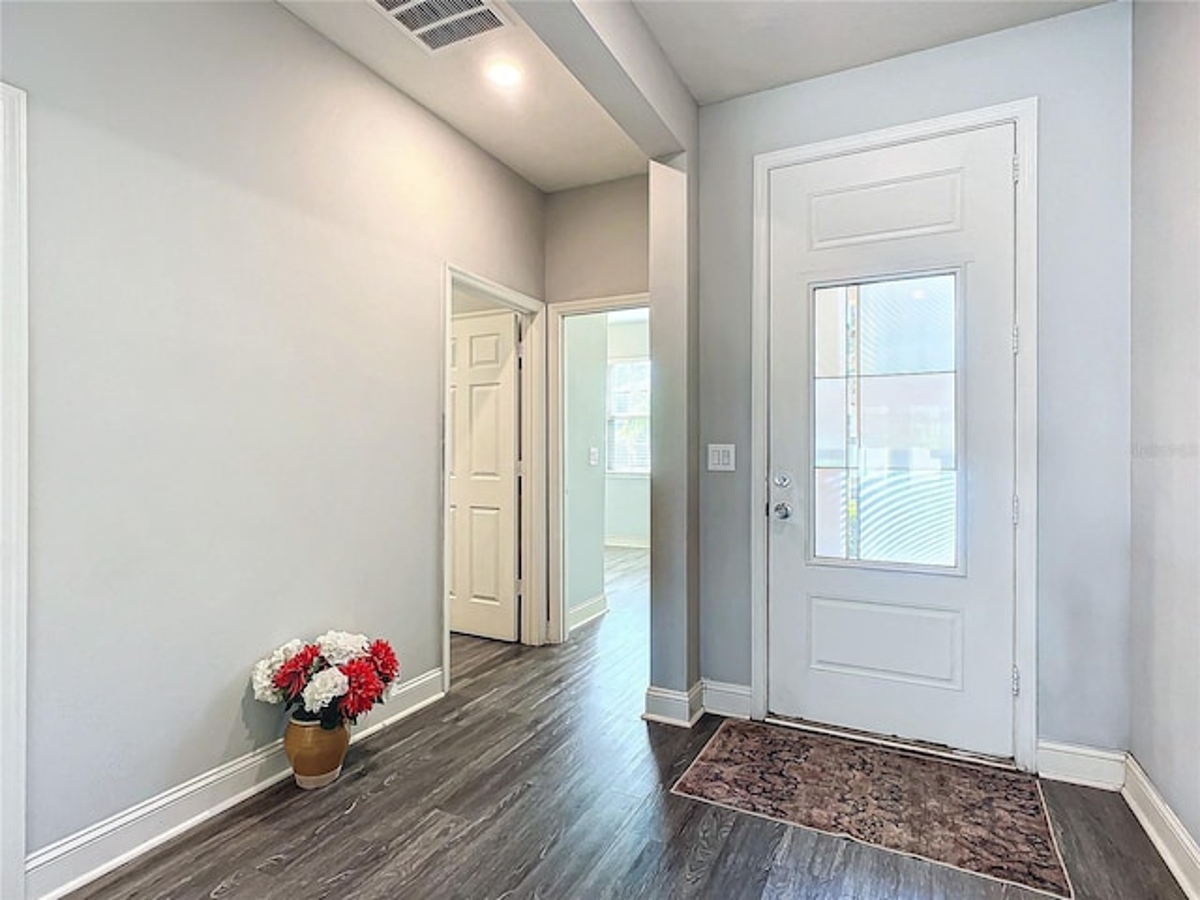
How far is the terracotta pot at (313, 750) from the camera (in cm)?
225.2
